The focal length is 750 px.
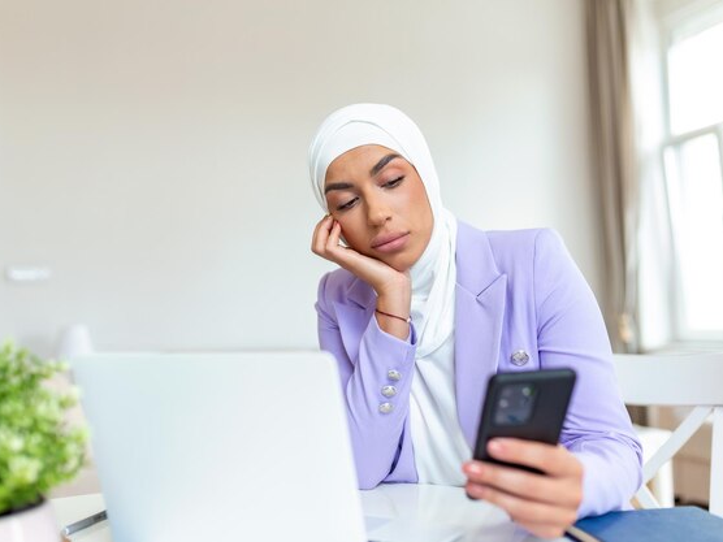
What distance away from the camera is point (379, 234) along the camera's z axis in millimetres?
1203

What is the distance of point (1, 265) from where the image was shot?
12.1ft

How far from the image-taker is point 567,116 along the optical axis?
552 centimetres

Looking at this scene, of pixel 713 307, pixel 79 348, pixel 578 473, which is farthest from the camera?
pixel 713 307

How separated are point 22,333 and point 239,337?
44.3 inches

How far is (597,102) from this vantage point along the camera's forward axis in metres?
5.53

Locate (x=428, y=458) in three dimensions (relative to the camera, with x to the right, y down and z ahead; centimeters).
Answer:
(11, 29, 119)

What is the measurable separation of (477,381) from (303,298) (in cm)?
334

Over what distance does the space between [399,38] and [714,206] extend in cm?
233

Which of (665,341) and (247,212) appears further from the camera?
(665,341)

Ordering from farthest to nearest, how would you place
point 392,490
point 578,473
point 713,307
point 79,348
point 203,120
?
point 713,307
point 203,120
point 79,348
point 392,490
point 578,473

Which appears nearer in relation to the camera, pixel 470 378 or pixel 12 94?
pixel 470 378

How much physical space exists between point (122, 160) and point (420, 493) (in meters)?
3.39

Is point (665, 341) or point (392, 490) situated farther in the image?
point (665, 341)

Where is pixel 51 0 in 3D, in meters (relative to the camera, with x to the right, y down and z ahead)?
(-1.60, -1.40, 3.89)

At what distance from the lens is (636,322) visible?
5.29m

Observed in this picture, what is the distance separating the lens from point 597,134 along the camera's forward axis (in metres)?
5.53

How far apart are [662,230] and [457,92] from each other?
5.65 feet

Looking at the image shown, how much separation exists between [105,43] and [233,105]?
750mm

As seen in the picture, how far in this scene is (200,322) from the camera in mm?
4142

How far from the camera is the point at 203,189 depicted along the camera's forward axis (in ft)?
13.8

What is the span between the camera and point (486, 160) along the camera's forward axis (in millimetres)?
5151

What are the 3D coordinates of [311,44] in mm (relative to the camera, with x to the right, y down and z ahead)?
(-304, -1373, 4577)
